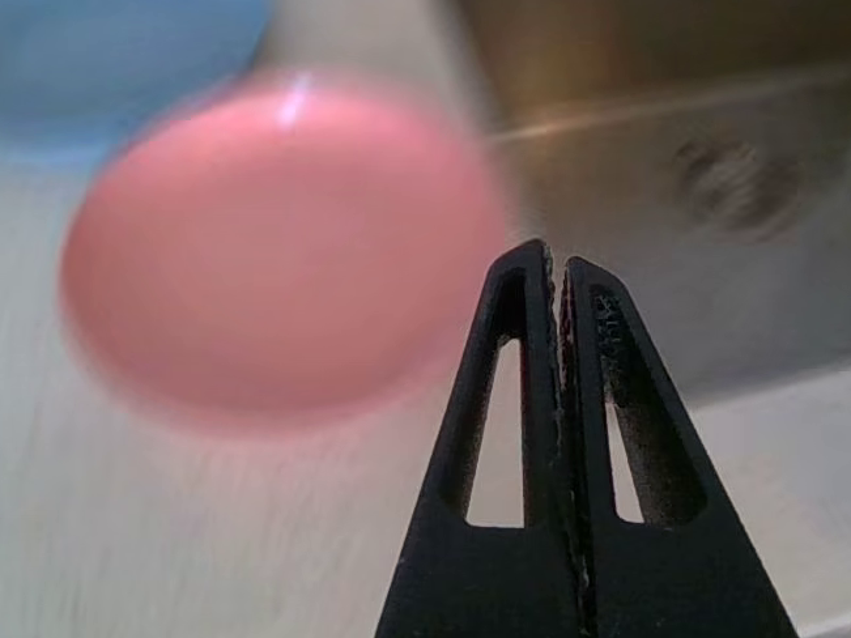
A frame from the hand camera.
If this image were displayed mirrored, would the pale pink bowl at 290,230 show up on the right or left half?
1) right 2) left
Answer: 1
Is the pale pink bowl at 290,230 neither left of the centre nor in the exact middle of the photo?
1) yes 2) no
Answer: 2
